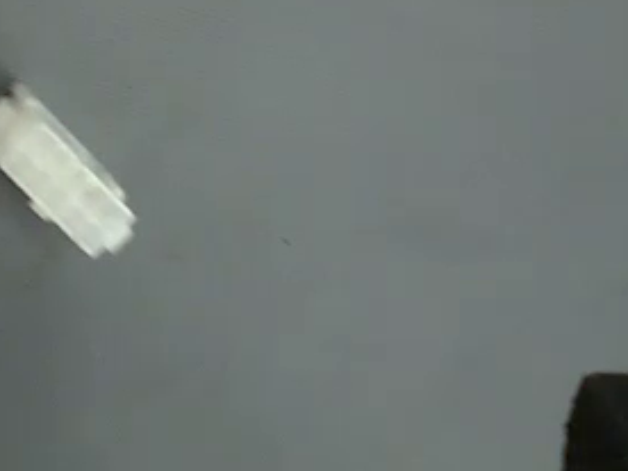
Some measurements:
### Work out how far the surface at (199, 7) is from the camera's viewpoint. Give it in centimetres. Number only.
23.7

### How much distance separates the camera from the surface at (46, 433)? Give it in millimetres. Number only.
252

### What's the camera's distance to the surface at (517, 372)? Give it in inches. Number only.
11.2

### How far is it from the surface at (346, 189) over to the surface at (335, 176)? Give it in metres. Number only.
0.004

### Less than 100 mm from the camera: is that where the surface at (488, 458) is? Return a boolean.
false

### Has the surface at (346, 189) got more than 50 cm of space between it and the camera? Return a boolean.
false

